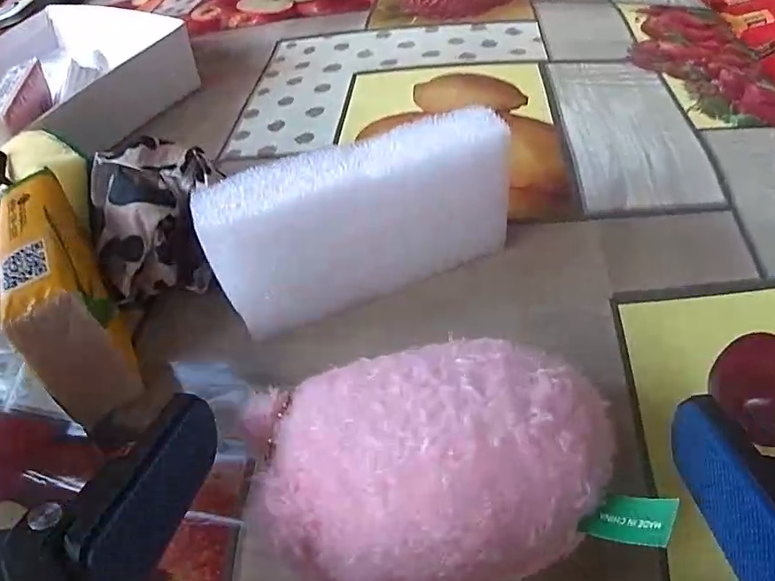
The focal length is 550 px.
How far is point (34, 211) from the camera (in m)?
0.135
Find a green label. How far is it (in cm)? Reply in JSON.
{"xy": [624, 516], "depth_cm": 9.1}
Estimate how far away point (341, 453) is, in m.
0.093
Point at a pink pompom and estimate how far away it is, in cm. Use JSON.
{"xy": [428, 476], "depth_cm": 8.6}
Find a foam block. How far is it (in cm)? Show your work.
Location: (309, 236)
Opposite edges: (213, 269), (508, 164)
Span in the image = √((508 - 213)² + (269 - 164)²) = 313 px
Real span ≈ 8.7 cm
Depth = focal length · real span / span in the image = 550 · 8.7 / 313 = 15.3 cm
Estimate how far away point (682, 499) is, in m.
0.116
